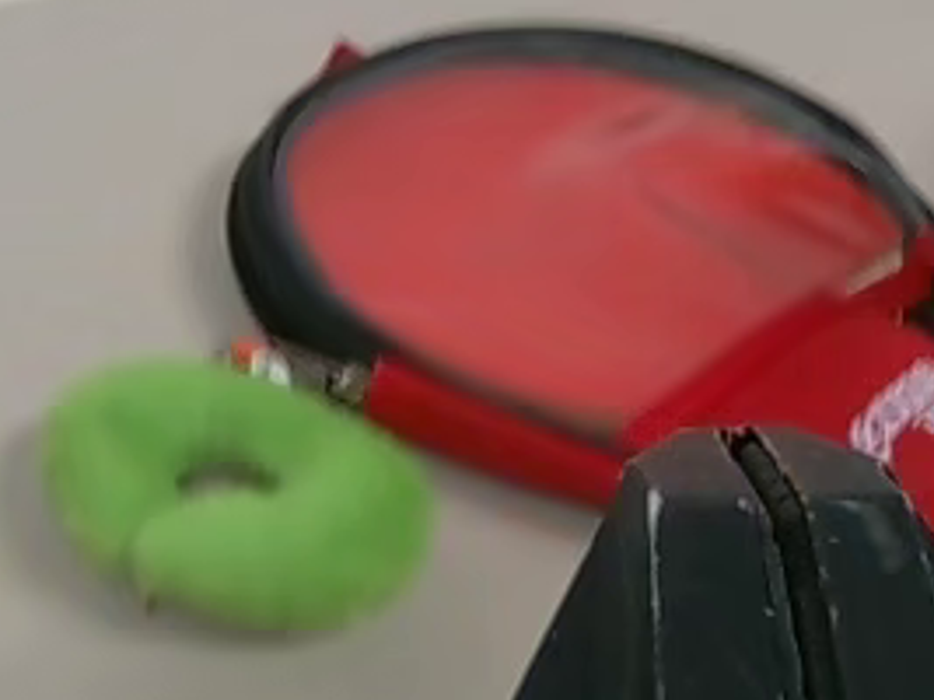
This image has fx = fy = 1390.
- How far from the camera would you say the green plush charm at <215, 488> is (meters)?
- about 0.271m
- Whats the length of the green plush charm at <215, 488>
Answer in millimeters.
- about 75mm
